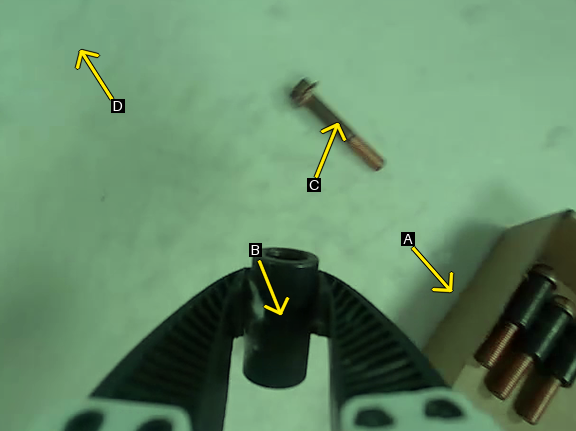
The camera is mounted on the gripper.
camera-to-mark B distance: 122 millimeters
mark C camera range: 251 millimeters
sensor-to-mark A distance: 251 millimeters
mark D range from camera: 245 millimeters
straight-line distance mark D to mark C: 150 millimeters
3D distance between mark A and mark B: 163 millimeters
